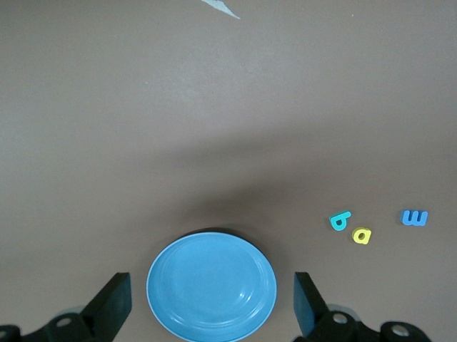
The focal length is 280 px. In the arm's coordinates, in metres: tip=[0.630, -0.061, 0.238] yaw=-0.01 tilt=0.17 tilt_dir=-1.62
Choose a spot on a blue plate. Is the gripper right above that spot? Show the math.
Blue plate: pixel (211, 286)
Where the gripper would land: (224, 173)
Gap right in the picture ≈ -0.024 m
Gap up in the picture ≈ -0.184 m
Picture right, in the arm's axes = (cos(yaw), sin(yaw)) = (cos(-0.01), sin(-0.01)) = (1.000, -0.010)
Picture up, in the arm's axes = (-sin(yaw), cos(yaw)) = (0.010, 1.000)
Move = gap right × picture right + gap up × picture up = -0.024 × (1.000, -0.010) + (-0.184) × (0.010, 1.000) = (-0.026, -0.184) m
Goal = tip + move = (0.630, -0.061) + (-0.026, -0.184) = (0.604, -0.245) m
Distance to move = √((-0.026)² + (-0.184)²) = 0.186 m
Lined up (within 0.02 m)? 0.186 ≥ 0.02, so no
